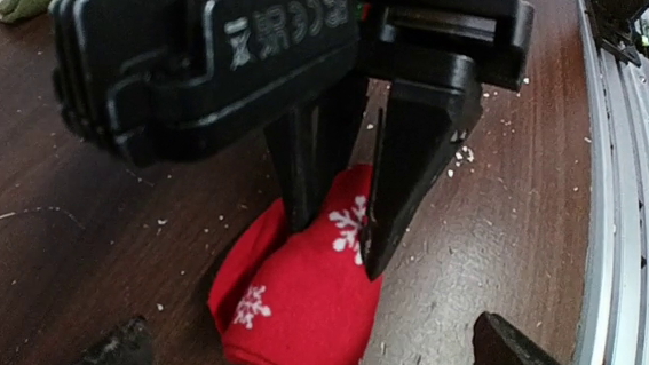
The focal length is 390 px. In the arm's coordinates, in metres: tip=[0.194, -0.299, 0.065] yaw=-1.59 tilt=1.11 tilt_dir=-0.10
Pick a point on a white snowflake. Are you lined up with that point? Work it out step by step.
White snowflake: at (252, 304)
Spot straight below the gripper: (305, 349)
Offset right in the picture ≈ -0.017 m
Offset up in the picture ≈ 0.014 m
Picture right, in the arm's axes = (cos(yaw), sin(yaw)) = (cos(-1.59), sin(-1.59)) = (-0.019, -1.000)
Picture up, in the arm's axes = (-sin(yaw), cos(yaw)) = (1.000, -0.019)
Move = offset right · picture right + offset up · picture up = -0.017 · (-0.019, -1.000) + 0.014 · (1.000, -0.019) = (0.014, 0.017) m
Target = tip + move = (0.194, -0.299) + (0.014, 0.017) = (0.208, -0.282) m
Distance to move = √(0.014² + 0.017²) = 0.022 m
Lined up (within 0.02 m)? 0.022 ≥ 0.02, so no
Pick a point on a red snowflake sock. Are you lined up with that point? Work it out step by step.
Red snowflake sock: at (301, 324)
Spot straight below the gripper: (305, 349)
Offset right in the picture ≈ -0.001 m
Offset up in the picture ≈ 0.008 m
Picture right, in the arm's axes = (cos(yaw), sin(yaw)) = (cos(-1.59), sin(-1.59)) = (-0.019, -1.000)
Picture up, in the arm's axes = (-sin(yaw), cos(yaw)) = (1.000, -0.019)
Move = offset right · picture right + offset up · picture up = -0.001 · (-0.019, -1.000) + 0.008 · (1.000, -0.019) = (0.008, 0.001) m
Target = tip + move = (0.194, -0.299) + (0.008, 0.001) = (0.202, -0.298) m
Distance to move = √(0.008² + 0.001²) = 0.008 m
Lined up (within 0.02 m)? 0.008 < 0.02, so yes
